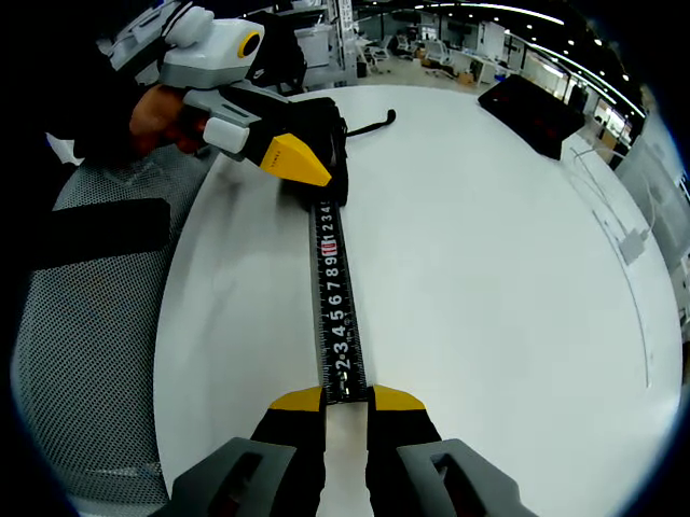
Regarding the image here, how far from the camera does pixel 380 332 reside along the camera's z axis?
0.456 feet

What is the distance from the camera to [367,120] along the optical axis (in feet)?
0.930

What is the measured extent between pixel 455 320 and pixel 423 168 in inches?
6.14

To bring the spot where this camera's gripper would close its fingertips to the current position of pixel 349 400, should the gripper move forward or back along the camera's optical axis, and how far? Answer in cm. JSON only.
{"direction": "back", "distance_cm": 2.1}

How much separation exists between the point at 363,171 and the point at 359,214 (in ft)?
0.196

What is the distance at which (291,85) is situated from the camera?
2.718ft

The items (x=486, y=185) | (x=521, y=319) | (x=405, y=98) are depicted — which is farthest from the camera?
(x=405, y=98)

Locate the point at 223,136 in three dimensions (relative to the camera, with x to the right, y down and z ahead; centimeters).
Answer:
(-8.9, -10.0, 12.5)

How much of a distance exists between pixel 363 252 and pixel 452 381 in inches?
4.29

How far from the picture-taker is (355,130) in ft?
0.854

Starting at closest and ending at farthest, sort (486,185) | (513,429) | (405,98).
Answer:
(513,429) < (486,185) < (405,98)

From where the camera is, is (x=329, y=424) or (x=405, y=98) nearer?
(x=329, y=424)

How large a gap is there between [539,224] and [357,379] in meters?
0.224

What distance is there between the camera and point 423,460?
4.5 cm

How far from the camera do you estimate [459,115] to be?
284 mm

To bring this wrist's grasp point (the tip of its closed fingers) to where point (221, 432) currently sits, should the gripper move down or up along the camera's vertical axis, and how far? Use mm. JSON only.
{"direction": "down", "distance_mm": 47}

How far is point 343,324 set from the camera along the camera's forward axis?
0.414 feet

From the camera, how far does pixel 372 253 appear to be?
16.6 cm

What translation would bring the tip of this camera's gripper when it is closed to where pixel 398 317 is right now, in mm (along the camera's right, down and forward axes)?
(29, -34, 17)

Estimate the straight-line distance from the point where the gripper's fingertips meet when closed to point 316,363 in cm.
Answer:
2.5

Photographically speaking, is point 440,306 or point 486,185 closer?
point 440,306

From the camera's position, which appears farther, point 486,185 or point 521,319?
point 486,185

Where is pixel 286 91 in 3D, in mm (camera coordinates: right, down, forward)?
(-309, -929, 852)

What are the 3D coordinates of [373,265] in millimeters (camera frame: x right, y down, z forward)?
(19, -6, 161)

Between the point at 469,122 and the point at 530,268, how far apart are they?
27.7 cm

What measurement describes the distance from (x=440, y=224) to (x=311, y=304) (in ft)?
0.391

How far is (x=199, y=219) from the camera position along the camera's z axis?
20.7 cm
